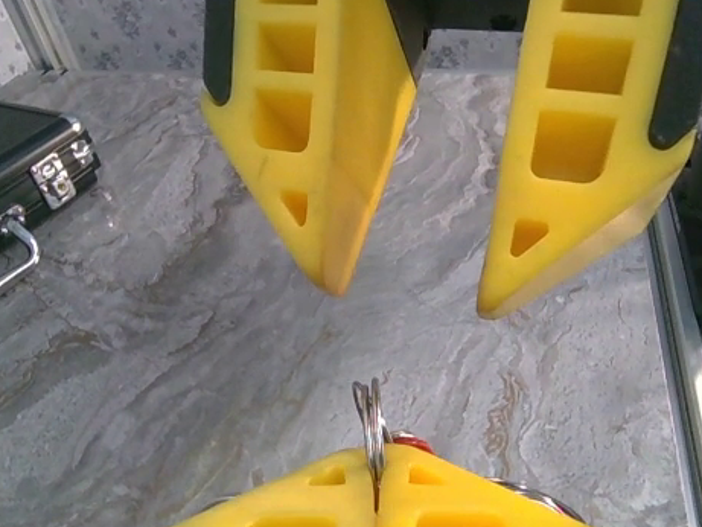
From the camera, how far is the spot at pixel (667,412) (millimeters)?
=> 297 mm
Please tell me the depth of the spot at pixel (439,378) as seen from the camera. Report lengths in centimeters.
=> 32.9 cm
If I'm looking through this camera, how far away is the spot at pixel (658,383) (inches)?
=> 12.2 in
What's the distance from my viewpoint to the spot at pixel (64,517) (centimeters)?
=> 29.5 cm
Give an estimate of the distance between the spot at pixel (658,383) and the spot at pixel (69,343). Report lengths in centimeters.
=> 35.0 cm
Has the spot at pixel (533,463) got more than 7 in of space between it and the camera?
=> yes
